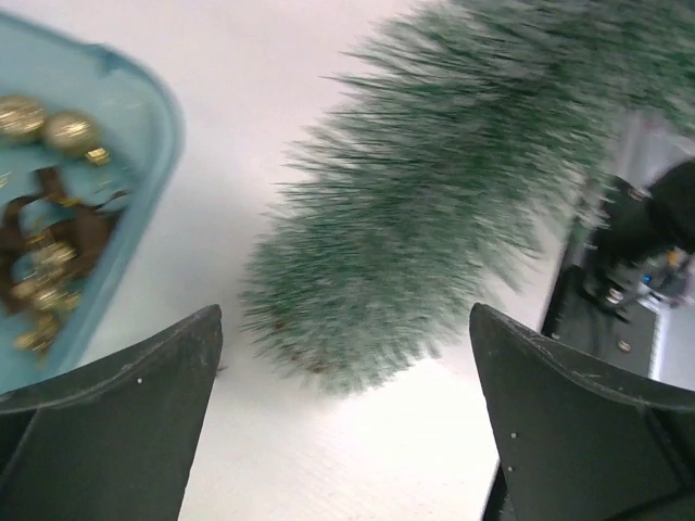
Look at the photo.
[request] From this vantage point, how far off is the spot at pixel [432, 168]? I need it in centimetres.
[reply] Roughly 16.6 centimetres.
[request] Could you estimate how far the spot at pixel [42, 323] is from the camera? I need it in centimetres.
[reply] Roughly 29.0 centimetres.
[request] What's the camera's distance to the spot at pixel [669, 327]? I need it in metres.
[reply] Roughly 0.485 metres.
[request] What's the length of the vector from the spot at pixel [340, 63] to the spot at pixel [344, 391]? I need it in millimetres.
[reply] Roughly 372 millimetres.
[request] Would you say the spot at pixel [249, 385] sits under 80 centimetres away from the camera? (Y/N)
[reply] Y.
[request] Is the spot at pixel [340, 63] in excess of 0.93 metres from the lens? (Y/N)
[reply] N.
